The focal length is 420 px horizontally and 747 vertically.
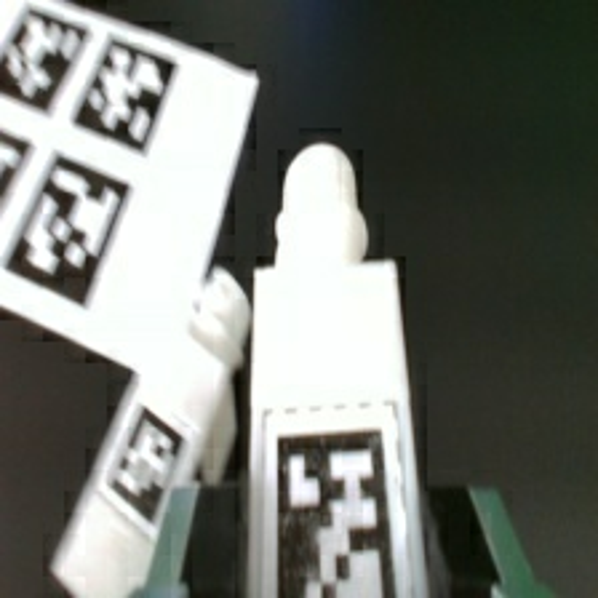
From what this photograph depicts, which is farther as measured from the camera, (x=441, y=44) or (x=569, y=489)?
(x=441, y=44)

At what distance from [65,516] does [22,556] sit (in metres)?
0.017

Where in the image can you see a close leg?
(327,401)

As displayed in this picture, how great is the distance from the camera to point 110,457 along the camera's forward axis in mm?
149

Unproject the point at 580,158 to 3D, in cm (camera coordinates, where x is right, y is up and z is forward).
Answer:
(16.8, 4.6, 25.6)

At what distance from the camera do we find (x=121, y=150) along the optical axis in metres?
0.238

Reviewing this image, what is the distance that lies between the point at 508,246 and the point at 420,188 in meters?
0.050

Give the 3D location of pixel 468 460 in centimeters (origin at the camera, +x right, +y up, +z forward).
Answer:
(7.3, -4.2, 18.8)

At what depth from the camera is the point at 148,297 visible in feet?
0.676

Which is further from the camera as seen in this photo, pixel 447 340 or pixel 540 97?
pixel 540 97

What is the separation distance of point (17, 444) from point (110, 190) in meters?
0.085

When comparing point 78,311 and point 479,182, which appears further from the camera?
point 479,182

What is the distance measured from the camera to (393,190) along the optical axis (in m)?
0.239

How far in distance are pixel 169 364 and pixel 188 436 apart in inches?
0.75

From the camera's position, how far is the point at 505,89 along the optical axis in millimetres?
274

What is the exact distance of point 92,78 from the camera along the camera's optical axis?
0.257 metres

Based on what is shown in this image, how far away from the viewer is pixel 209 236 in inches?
8.69

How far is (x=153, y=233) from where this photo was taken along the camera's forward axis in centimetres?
21.9
